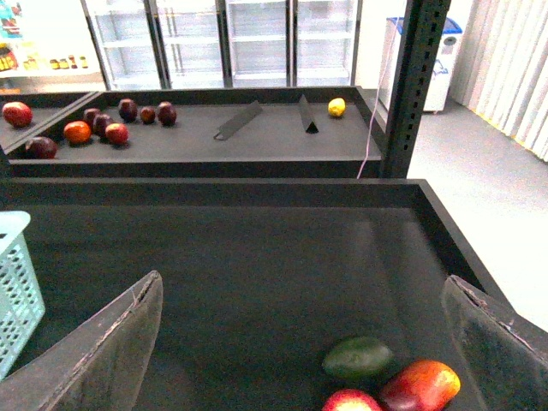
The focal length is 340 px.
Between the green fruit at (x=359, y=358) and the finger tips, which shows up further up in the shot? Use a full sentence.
The finger tips are further up in the shot.
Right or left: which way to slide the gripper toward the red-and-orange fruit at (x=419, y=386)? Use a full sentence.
With respect to the fingers, the red-and-orange fruit at (x=419, y=386) is located on the right.
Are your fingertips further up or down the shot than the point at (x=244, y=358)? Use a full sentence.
In the shot, the fingertips appear further up.
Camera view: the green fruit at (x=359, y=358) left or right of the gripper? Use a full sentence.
From the hand's current position, the green fruit at (x=359, y=358) is to the right.
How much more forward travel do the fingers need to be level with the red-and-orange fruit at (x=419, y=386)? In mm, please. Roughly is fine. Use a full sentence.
The gripper's remaining advance to be level with the red-and-orange fruit at (x=419, y=386) is 175 mm.
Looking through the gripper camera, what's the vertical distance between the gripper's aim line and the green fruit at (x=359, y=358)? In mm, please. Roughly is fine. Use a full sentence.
The up/down move of the end effector in its own frame that lines it up with the green fruit at (x=359, y=358) is 337 mm down.
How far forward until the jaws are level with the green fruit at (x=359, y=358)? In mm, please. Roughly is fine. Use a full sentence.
Projected onto the approach axis, the distance from the fingertips to the green fruit at (x=359, y=358) comes to 223 mm.
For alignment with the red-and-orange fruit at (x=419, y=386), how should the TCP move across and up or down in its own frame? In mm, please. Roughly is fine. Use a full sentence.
To center the red-and-orange fruit at (x=419, y=386) on the tool axis, the gripper moves 171 mm right and 327 mm down.
